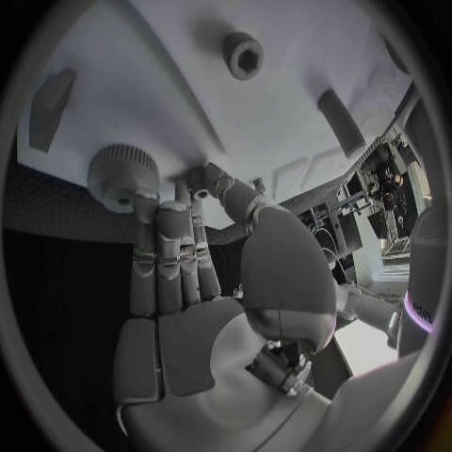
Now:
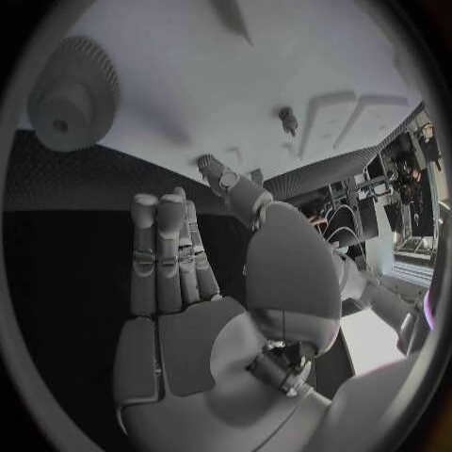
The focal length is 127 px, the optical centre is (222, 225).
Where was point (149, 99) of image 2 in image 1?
[173, 183]
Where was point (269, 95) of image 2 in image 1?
[246, 175]
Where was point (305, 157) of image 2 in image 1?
[278, 199]
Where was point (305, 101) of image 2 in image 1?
[270, 172]
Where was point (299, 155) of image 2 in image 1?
[273, 199]
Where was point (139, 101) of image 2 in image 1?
[167, 184]
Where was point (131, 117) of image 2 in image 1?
[160, 191]
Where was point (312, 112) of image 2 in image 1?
[276, 177]
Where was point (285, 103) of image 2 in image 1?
[257, 176]
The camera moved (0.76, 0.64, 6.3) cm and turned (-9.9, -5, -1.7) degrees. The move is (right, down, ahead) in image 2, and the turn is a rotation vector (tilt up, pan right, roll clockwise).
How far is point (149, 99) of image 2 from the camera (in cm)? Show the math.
In image 1: (173, 183)
Lens distortion: too large to triangulate
Depth by eye ≈ 5.7 cm
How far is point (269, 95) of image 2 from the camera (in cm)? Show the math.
In image 1: (246, 175)
Lens distortion: too large to triangulate
Depth by eye ≈ 7.3 cm
